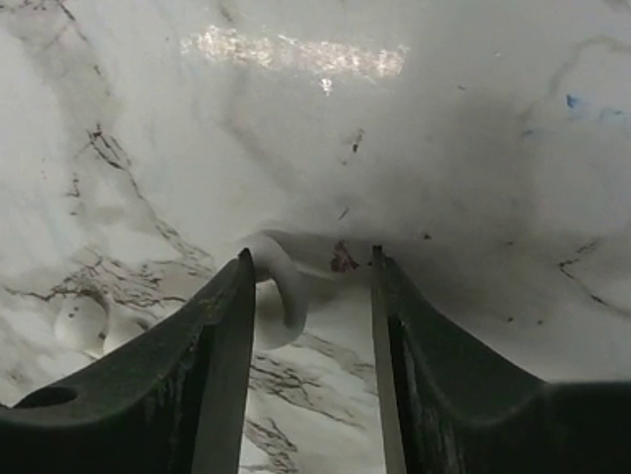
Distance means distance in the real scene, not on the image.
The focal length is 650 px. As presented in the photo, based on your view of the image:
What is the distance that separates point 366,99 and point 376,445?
0.10 m

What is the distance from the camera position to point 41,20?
15.8cm

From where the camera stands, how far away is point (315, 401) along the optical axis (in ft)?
0.60

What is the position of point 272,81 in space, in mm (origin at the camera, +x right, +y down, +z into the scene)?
(-9, -34, 140)

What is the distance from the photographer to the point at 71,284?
0.669ft

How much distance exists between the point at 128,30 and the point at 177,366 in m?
0.09

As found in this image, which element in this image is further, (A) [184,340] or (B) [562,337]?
(B) [562,337]

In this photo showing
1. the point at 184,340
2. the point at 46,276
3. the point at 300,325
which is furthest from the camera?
the point at 46,276

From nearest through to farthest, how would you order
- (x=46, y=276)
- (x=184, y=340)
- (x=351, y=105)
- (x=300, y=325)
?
1. (x=184, y=340)
2. (x=351, y=105)
3. (x=300, y=325)
4. (x=46, y=276)

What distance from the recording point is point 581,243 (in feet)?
0.42

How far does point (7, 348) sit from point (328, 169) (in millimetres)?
155

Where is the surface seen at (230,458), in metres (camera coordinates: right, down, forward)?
(-0.014, 0.037, 0.112)

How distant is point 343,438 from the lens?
18.7 cm

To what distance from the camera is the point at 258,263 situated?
0.16 metres

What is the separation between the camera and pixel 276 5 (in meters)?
0.13

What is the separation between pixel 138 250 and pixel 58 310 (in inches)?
1.94

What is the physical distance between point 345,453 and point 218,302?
9.5cm

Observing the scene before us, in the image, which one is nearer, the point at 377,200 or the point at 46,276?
the point at 377,200

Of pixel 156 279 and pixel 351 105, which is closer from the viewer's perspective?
pixel 351 105

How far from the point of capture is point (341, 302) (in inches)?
6.41

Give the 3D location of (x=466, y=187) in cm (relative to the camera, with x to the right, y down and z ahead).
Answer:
(3.2, -1.0, 13.4)

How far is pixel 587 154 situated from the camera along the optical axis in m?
0.12

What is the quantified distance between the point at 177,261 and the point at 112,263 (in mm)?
24
